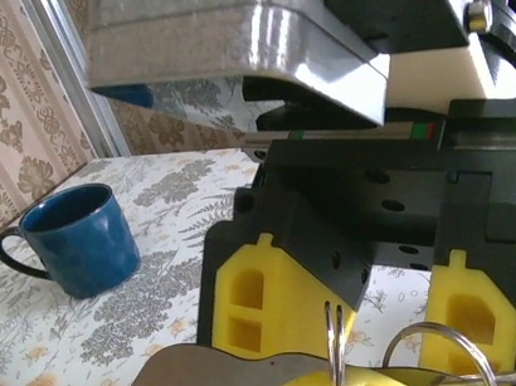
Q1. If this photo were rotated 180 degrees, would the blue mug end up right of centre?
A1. yes

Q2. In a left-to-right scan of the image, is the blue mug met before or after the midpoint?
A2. before

